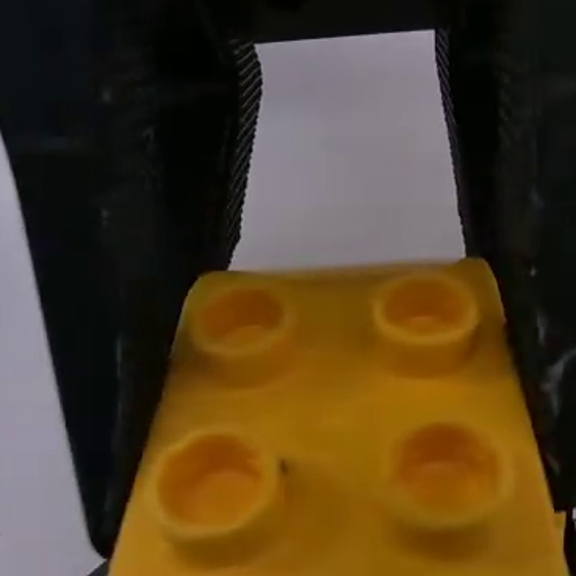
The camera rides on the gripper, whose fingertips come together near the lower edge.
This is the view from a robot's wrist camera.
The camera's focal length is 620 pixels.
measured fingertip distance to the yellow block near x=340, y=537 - 0.050 meters
